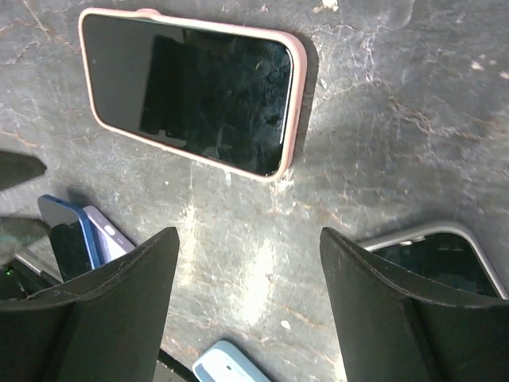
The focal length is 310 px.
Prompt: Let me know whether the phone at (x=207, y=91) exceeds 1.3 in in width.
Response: Yes

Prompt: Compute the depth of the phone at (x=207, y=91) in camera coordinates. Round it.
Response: Its depth is about 17 cm.

